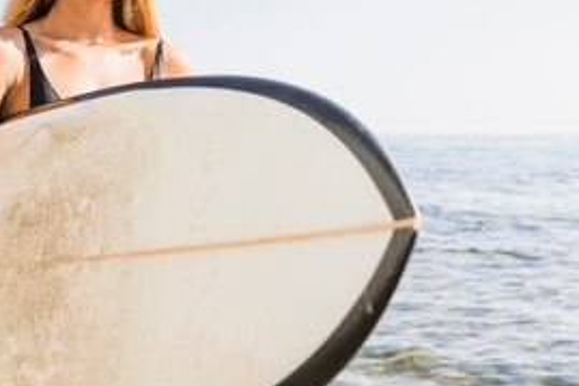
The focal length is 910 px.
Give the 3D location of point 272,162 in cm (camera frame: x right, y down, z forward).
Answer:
(-4, -6, 190)

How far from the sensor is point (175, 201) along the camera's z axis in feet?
6.61

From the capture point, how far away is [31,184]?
2159 millimetres

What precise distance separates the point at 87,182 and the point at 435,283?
8401mm

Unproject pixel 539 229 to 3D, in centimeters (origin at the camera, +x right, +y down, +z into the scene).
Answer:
(438, 63, 1615)

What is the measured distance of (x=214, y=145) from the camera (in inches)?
78.3

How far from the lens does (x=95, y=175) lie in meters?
2.13

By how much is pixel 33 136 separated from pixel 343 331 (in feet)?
2.93

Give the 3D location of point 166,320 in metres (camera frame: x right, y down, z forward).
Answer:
(-0.26, 0.27, 1.99)

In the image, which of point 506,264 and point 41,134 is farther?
point 506,264

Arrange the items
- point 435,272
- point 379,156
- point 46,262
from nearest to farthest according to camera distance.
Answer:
point 379,156 < point 46,262 < point 435,272

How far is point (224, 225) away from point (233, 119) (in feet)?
0.77

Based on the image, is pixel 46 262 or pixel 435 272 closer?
pixel 46 262

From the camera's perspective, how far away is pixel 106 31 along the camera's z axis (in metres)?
2.44

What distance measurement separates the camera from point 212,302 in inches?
76.2

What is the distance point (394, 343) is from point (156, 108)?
5512 mm

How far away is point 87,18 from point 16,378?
914mm

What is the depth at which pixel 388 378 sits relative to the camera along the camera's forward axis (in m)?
6.35

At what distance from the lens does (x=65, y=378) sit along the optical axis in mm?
2104

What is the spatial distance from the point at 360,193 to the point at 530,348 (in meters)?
5.74

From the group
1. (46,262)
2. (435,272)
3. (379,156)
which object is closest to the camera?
(379,156)

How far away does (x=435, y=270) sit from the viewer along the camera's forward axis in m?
11.3

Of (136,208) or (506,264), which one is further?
(506,264)
